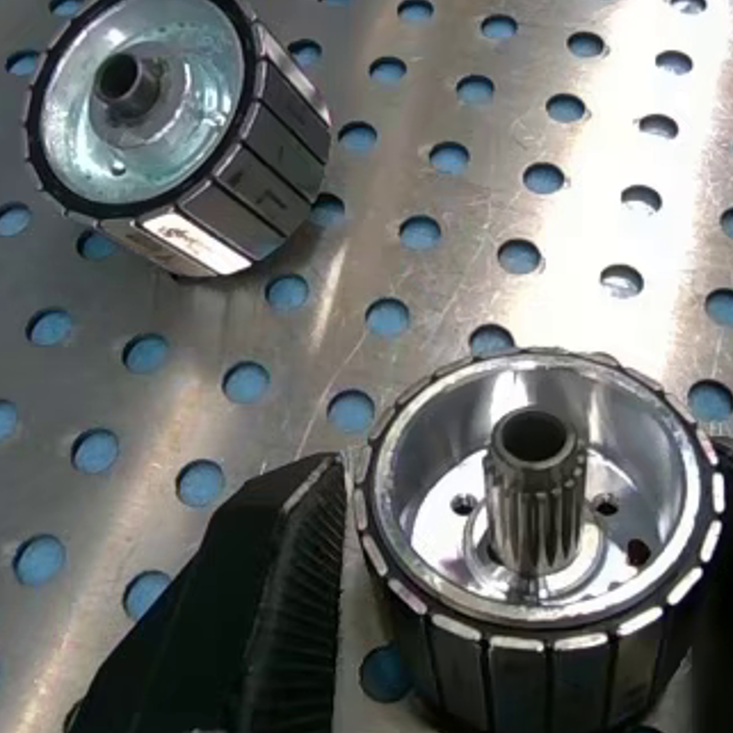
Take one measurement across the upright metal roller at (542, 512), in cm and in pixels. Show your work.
Real size: about 4.3 cm
Edge pixels: (488, 360), (619, 728)
Apparent size = sqrt((619 - 488)^2 + (728 - 360)^2) = 391 px
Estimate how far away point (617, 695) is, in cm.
9.2
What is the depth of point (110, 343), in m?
0.136
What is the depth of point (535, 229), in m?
0.143
